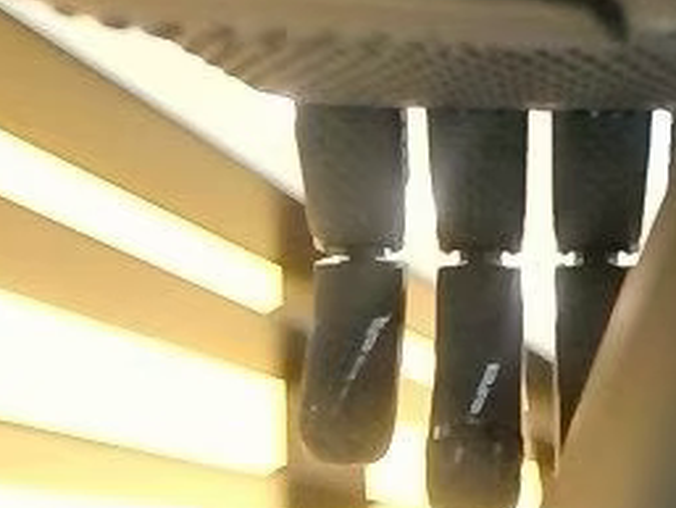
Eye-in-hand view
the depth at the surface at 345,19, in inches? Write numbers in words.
Three inches
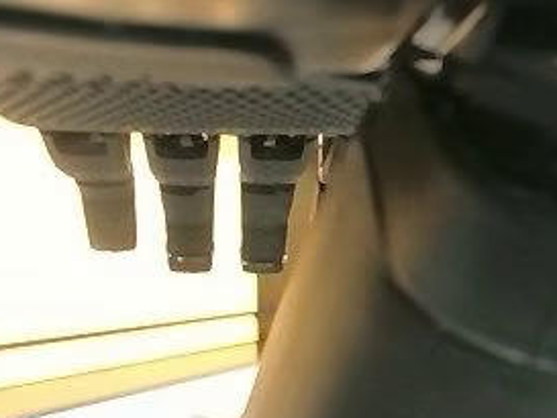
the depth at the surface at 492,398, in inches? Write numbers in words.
Two inches
